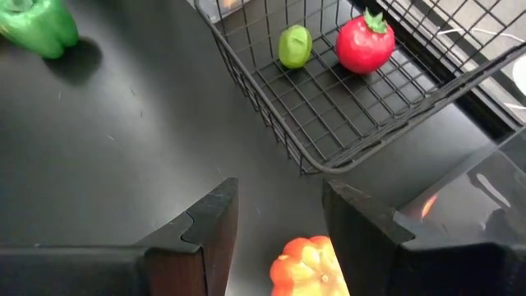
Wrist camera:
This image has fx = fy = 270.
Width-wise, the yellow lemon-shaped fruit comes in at four centimetres.
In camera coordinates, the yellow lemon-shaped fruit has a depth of thirty-three centimetres.
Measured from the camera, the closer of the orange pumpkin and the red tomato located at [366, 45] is the orange pumpkin.
